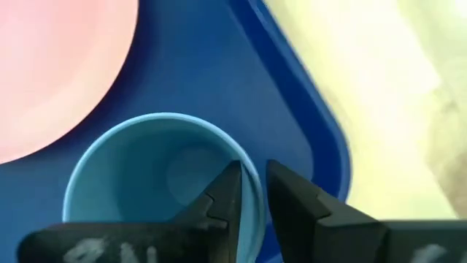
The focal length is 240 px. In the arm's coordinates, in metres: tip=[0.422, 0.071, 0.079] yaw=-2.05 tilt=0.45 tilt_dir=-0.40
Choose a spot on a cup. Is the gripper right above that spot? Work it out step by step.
Cup: at (147, 168)
Spot straight below the gripper: (251, 162)
Offset right in the picture ~ -0.066 m
Offset up in the picture ~ -0.001 m
Picture right, in the arm's axes = (cos(yaw), sin(yaw)) = (cos(-2.05), sin(-2.05)) = (-0.461, -0.887)
Picture up, in the arm's axes = (-sin(yaw), cos(yaw)) = (0.887, -0.461)
Move = offset right * picture right + offset up * picture up = -0.066 * (-0.461, -0.887) + (-0.001) * (0.887, -0.461) = (0.030, 0.059) m
Target = tip + move = (0.422, 0.071) + (0.030, 0.059) = (0.452, 0.130) m
Length of the move = sqrt(0.030**2 + 0.059**2) = 0.066 m
Lined up (within 0.02 m)? 0.066 >= 0.02, so no
